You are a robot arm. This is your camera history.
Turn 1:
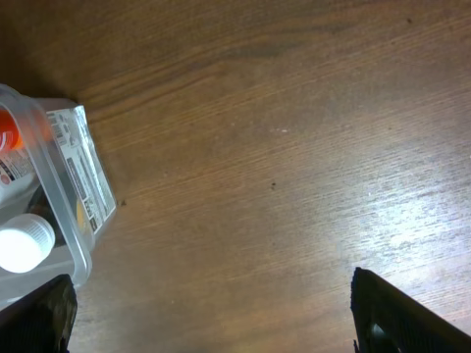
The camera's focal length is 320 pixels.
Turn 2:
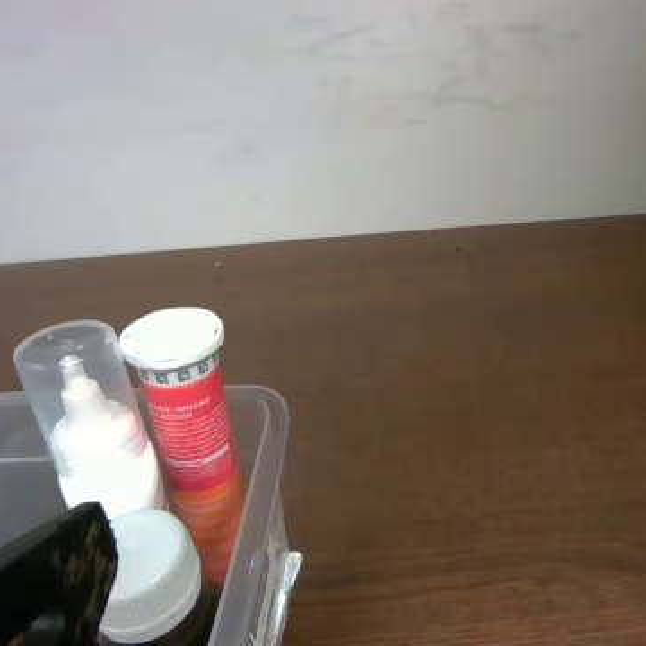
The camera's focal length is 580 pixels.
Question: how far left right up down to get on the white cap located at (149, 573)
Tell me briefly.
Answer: Shift 0.064m left and 0.052m down.

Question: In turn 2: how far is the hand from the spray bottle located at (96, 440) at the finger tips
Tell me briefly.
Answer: Around 0.134m, I'd say.

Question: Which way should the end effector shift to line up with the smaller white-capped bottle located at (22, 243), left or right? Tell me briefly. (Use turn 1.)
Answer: Looks like left.

